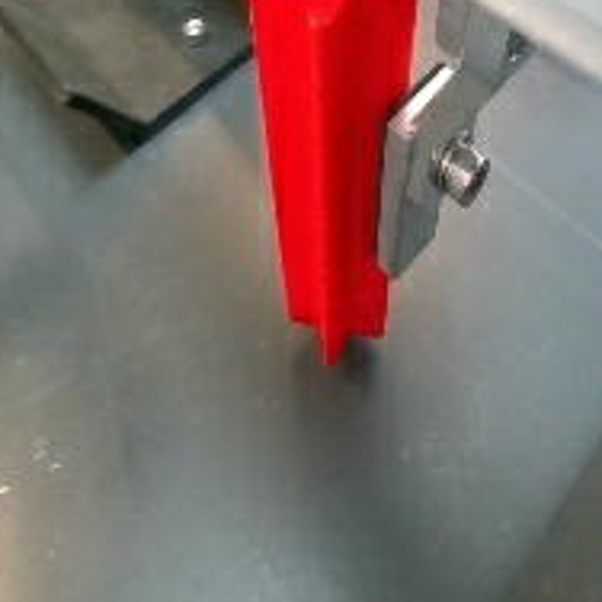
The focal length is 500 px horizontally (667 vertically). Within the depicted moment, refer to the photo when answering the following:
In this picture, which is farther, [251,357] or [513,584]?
[251,357]

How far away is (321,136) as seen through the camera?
10.8cm

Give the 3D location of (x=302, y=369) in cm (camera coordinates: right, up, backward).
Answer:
(0.1, -1.9, -18.3)

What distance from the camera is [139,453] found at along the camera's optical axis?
6.90 inches

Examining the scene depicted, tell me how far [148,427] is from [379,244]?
9.7 centimetres

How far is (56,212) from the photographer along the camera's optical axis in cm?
22.6

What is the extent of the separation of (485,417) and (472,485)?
0.019m

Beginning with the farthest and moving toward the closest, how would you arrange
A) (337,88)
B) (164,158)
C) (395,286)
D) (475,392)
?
(164,158) → (395,286) → (475,392) → (337,88)

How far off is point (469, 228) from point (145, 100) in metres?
0.158

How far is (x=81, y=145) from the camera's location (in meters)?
0.243

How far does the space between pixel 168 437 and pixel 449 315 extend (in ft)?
0.354

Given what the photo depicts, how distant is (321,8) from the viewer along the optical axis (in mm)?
96

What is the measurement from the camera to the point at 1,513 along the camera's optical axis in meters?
0.170

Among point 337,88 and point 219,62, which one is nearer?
point 337,88

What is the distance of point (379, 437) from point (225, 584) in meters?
0.060

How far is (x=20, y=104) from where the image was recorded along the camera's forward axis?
0.853 ft

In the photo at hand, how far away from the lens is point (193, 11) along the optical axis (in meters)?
0.271

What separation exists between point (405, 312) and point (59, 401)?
0.426 ft

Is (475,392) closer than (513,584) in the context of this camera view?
No

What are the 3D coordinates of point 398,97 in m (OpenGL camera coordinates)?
(0.022, 0.035, -0.112)

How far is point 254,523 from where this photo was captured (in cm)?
16.2

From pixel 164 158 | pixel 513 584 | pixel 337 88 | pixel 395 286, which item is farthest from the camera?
pixel 164 158

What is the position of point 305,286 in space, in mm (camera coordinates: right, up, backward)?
(2, 3, -150)
